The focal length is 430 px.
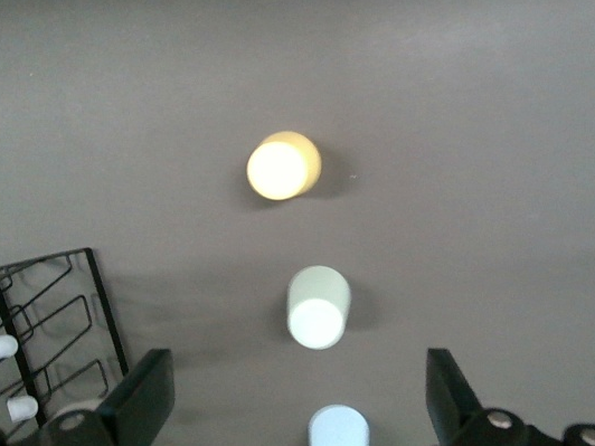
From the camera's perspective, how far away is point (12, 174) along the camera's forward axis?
52.8cm

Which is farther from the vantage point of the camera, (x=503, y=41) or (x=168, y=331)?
(x=168, y=331)

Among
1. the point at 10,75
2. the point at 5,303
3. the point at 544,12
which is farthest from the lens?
the point at 5,303

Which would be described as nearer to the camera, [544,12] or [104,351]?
[544,12]

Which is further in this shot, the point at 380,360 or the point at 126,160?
the point at 380,360

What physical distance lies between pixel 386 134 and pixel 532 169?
176 mm

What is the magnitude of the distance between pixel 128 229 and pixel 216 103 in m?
0.187

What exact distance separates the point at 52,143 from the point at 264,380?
389mm

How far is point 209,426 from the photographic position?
586 mm

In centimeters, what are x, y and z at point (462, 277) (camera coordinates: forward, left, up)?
(52.0, -20.2, -6.7)

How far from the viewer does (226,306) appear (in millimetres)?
548

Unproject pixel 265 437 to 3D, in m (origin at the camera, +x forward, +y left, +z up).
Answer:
(0.585, 0.042, -0.286)

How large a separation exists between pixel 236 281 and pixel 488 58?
39.0 centimetres

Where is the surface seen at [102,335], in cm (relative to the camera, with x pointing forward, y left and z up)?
(56.6, 24.8, -14.4)

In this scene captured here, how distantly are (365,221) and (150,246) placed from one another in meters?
0.262

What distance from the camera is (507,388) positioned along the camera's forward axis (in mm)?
548

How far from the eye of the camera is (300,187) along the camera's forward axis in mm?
429

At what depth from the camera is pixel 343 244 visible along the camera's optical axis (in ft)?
1.708

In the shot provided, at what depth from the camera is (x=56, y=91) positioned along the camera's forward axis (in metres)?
0.503

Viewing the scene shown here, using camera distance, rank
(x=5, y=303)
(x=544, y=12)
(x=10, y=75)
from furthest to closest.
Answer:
1. (x=5, y=303)
2. (x=10, y=75)
3. (x=544, y=12)

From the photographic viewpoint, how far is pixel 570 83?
462 millimetres

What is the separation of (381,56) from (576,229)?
1.014 ft

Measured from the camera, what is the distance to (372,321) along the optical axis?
540 millimetres
